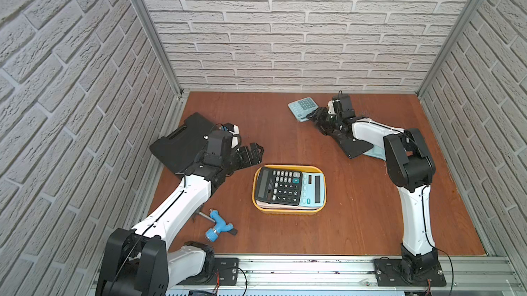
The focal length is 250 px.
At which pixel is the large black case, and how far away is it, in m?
(176, 149), 0.965 m
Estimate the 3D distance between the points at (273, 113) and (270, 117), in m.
0.021
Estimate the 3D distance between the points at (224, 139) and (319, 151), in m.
0.473
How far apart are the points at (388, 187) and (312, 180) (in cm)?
29.3
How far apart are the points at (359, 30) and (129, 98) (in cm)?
89.5
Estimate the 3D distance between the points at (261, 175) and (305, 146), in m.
0.254
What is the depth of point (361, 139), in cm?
77.1
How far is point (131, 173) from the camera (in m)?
0.902
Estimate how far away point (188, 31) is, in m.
1.018
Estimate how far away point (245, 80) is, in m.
1.228
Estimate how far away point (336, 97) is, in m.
0.869
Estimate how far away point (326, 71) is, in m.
1.184
